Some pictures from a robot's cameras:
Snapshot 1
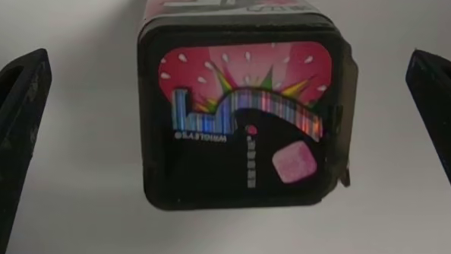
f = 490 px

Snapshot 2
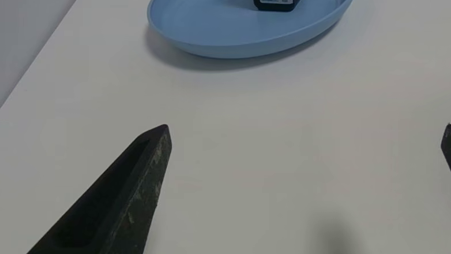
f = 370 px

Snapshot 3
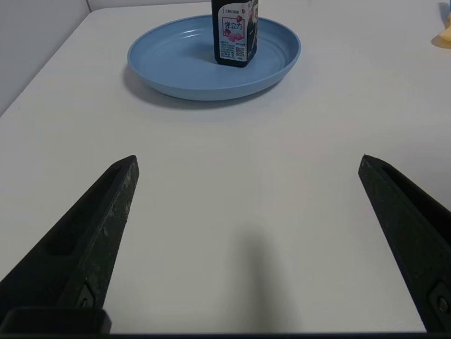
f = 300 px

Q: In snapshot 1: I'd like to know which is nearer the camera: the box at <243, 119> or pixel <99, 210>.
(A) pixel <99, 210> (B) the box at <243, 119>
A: (B)
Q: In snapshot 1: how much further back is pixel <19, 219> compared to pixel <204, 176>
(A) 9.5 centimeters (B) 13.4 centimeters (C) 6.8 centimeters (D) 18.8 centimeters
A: (A)
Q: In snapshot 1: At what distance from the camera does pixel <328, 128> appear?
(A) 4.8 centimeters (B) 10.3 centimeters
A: (B)
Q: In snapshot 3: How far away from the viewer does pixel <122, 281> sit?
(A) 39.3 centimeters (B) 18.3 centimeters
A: (B)
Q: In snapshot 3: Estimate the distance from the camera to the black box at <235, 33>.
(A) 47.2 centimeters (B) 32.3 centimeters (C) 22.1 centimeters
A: (B)
